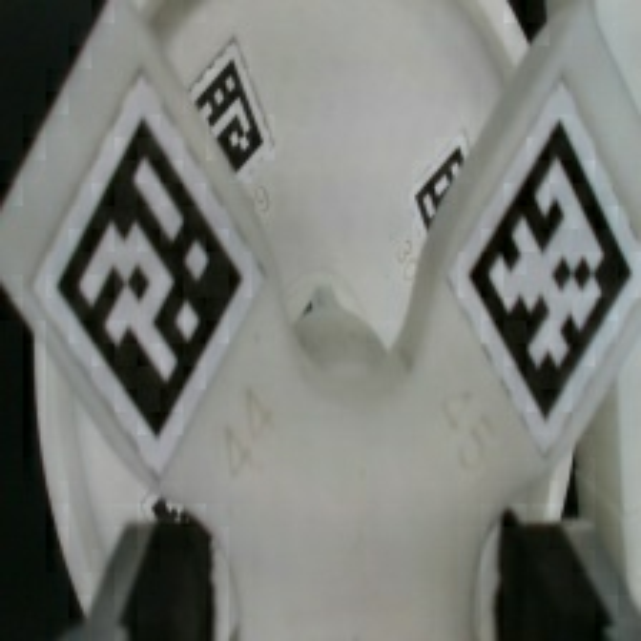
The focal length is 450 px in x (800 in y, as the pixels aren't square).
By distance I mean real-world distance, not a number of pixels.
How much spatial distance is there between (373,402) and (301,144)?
111 mm

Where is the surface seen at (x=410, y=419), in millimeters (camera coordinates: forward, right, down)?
(68, 13, 9)

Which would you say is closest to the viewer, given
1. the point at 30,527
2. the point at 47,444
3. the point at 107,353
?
the point at 107,353

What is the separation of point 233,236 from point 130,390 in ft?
0.063

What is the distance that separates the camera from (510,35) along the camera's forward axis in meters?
0.162

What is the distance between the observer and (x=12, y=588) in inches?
7.18

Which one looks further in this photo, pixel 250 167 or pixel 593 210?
pixel 250 167

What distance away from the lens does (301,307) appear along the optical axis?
0.578ft

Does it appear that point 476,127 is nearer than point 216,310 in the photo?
No

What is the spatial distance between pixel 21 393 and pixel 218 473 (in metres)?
0.149

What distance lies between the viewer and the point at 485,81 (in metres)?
0.173

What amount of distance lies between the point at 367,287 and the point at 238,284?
0.382 ft

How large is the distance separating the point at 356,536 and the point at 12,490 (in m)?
0.167

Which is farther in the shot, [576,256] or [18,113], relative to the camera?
[18,113]

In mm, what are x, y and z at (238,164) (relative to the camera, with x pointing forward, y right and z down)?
(170, -32, -32)

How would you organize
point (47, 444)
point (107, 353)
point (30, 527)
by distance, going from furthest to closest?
point (30, 527) > point (47, 444) > point (107, 353)

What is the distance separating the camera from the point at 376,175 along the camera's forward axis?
174 millimetres

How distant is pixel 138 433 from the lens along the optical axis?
0.066 m

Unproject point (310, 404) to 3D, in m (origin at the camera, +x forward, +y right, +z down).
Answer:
(0.072, -0.002, 0.008)

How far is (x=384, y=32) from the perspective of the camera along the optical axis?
17.0 centimetres

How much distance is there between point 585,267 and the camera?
2.87 inches

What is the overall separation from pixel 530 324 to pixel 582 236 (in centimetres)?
1.2

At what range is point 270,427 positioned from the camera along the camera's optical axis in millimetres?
71
